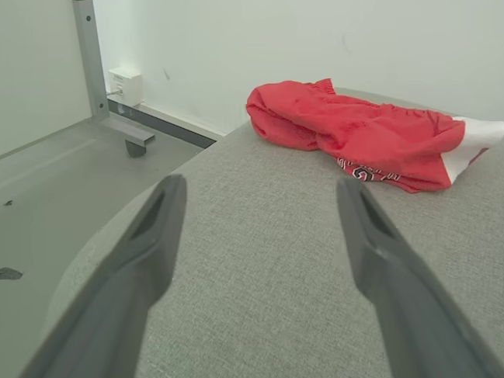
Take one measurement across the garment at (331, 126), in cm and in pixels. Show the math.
True size ≈ 23.1 cm
Opposite edges: (246, 105), (472, 161)
Apparent size = sqrt((472 - 246)^2 + (161 - 105)^2) = 233 px
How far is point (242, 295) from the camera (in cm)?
25.4
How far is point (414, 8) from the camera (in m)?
0.651
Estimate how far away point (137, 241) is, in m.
0.084
